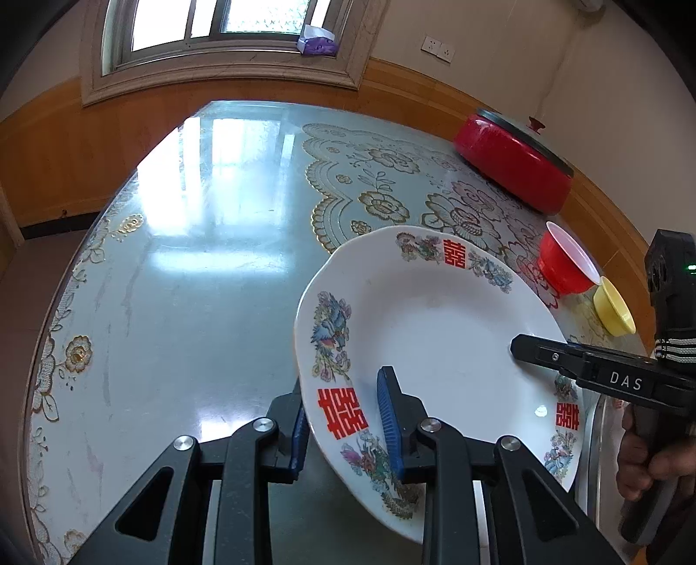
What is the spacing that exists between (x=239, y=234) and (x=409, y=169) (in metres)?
0.293

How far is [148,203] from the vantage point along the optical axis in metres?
0.188

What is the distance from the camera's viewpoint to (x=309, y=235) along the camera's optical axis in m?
0.209

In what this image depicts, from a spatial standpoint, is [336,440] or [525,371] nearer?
[336,440]

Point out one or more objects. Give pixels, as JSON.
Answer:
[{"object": "small yellow bowl", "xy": [614, 309]}]

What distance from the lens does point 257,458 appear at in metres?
0.063

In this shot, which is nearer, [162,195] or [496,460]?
[496,460]

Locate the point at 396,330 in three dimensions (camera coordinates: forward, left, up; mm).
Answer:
(152, -30, -16)

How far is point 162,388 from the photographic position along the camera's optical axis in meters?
0.111

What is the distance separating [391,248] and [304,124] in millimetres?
377

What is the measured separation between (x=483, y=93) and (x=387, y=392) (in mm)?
1585

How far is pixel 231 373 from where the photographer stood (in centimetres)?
12.9

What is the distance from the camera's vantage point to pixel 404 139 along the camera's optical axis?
19.16 inches

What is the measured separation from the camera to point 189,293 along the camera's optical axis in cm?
14.9

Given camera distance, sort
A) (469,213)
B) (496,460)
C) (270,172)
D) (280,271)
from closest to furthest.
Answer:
1. (496,460)
2. (280,271)
3. (270,172)
4. (469,213)

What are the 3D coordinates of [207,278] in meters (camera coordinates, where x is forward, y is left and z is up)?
(0.160, 0.092, 0.016)

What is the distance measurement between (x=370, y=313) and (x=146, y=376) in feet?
0.428

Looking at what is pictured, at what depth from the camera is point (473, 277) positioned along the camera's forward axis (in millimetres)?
184
